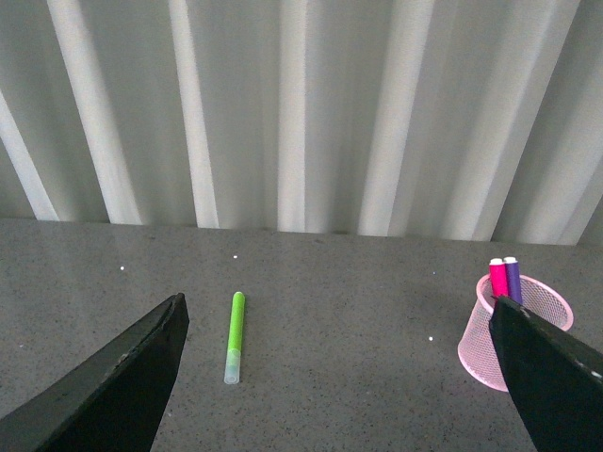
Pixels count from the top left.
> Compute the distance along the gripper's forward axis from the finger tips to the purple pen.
9 inches
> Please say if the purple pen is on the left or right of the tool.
Right
